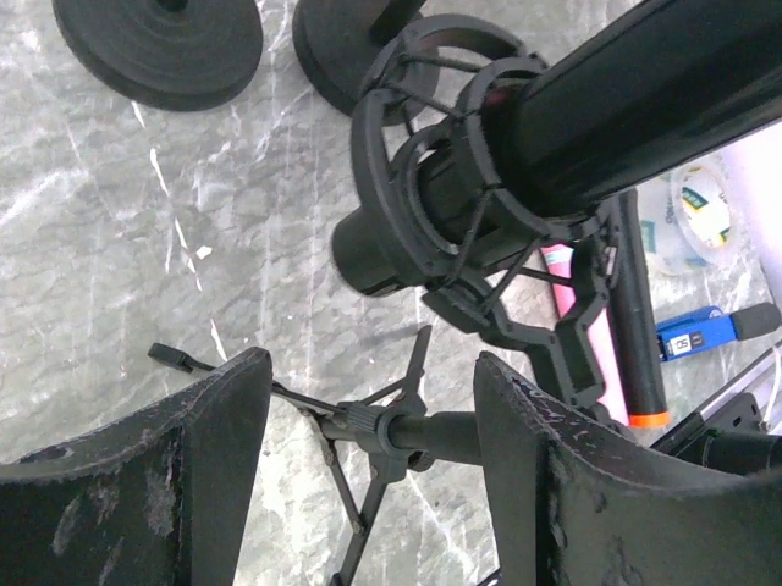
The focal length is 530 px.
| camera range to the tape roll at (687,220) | 18.4in |
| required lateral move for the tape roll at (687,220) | right |
